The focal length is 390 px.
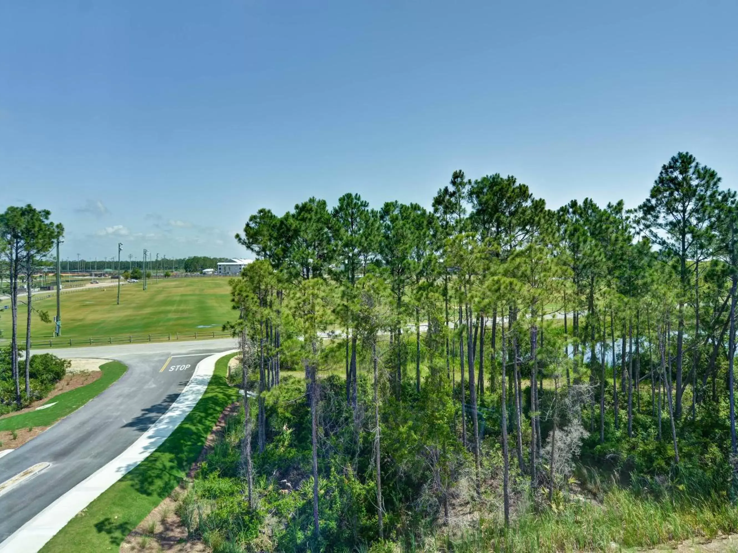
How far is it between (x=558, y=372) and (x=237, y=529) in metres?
16.2

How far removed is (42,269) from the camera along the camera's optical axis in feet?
99.2

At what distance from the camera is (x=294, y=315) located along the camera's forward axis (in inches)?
711

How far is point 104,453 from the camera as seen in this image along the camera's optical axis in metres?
20.7

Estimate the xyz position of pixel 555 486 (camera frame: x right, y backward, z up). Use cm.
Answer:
(954, -1953, -1070)

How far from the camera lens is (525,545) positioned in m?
12.8

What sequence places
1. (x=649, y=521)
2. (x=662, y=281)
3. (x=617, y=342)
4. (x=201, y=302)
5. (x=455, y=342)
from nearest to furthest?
(x=649, y=521) → (x=662, y=281) → (x=455, y=342) → (x=617, y=342) → (x=201, y=302)

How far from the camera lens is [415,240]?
81.4 feet

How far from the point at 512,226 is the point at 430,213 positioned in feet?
18.1

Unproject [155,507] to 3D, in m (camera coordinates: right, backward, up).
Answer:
(-9.25, -17.19, -10.05)

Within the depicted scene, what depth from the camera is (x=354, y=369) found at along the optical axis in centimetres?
2103

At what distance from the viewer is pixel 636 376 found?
2753 centimetres

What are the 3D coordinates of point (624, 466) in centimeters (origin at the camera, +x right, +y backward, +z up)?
(1489, -2223, -1109)

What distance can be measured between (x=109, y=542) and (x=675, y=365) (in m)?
40.0

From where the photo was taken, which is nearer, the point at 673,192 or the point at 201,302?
the point at 673,192

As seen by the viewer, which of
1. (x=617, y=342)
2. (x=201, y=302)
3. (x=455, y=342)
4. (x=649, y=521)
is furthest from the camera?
(x=201, y=302)

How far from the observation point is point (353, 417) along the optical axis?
20.9m

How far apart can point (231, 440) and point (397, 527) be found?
438 inches

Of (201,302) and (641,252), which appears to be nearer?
(641,252)

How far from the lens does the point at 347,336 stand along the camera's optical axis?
644 inches

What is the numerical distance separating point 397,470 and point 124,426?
657 inches

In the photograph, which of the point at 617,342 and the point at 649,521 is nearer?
the point at 649,521

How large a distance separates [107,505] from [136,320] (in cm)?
5190
